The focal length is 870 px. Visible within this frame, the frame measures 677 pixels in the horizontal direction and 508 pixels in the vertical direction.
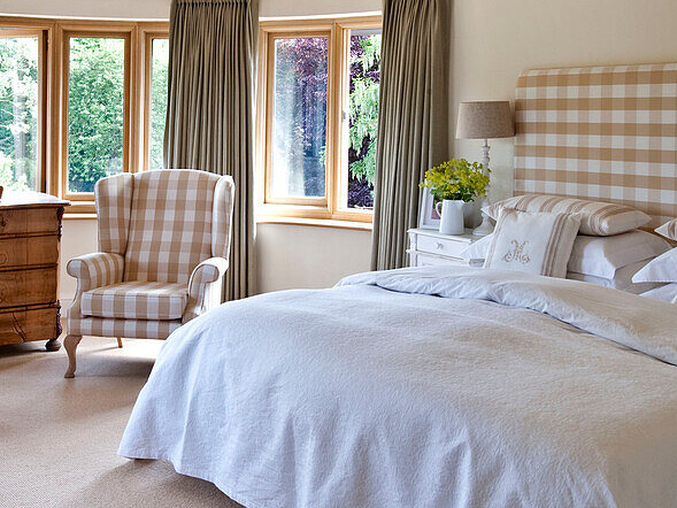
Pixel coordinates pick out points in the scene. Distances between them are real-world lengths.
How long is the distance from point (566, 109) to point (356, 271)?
73.8 inches

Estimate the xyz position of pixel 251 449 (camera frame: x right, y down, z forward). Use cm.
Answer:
(-28, 63, 283)

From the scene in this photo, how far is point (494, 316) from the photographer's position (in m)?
3.11

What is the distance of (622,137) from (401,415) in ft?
8.18

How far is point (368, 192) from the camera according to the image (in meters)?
5.95

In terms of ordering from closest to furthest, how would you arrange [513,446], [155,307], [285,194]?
[513,446], [155,307], [285,194]

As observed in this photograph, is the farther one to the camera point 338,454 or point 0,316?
point 0,316

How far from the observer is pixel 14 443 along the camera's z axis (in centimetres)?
357

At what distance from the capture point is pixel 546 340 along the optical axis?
2.84m

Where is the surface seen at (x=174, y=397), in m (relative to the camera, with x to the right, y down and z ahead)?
(-0.61, 0.53, 3.20)

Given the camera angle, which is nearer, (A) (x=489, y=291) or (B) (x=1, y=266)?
(A) (x=489, y=291)

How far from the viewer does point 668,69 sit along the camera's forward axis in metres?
4.18

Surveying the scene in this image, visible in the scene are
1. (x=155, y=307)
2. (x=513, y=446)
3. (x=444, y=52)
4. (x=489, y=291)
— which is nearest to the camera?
(x=513, y=446)

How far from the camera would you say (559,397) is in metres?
2.34

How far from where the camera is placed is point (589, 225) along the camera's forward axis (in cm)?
407

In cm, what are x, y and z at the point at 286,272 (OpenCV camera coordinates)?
(-37, 13, 612)

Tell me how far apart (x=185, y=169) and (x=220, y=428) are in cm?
291

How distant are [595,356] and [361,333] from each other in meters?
0.70

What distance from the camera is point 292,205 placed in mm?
6225

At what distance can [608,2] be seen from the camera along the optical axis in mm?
4479

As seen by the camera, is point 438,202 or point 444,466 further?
point 438,202

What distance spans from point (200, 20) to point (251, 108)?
2.31 feet

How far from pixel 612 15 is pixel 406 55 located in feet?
4.16
